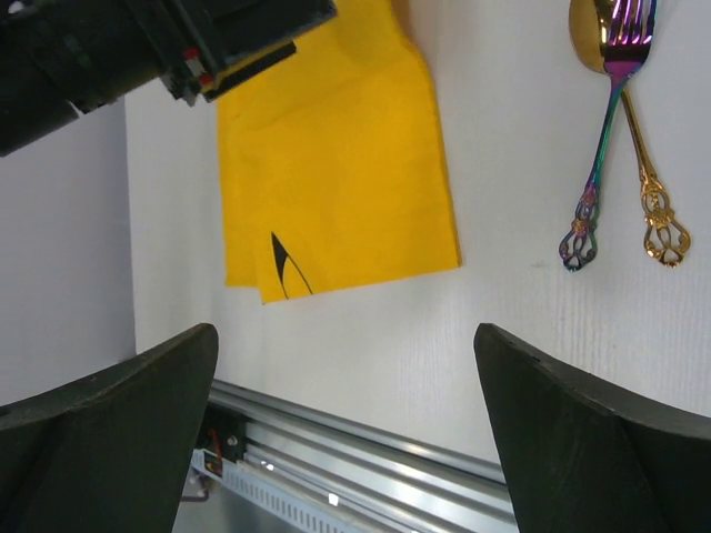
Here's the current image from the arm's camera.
Estimate the depth separation of the spot at (98, 259) relative to the spot at (278, 320).
Approximately 27.8 cm.
Estimate the depth separation of the spot at (197, 318) relative to the spot at (541, 503).
Approximately 56.2 cm.
Estimate the depth separation of the spot at (346, 410) relative to the spot at (156, 399).
Approximately 37.9 cm.
How far is the spot at (44, 412) from me, looking through this camera?
Maybe 7.3 cm.
How far is the spot at (156, 399) located from the spot at (98, 259)?
The distance is about 84.3 cm.
From the spot at (44, 412), how far is the spot at (346, 410)?
roughly 43.0 cm
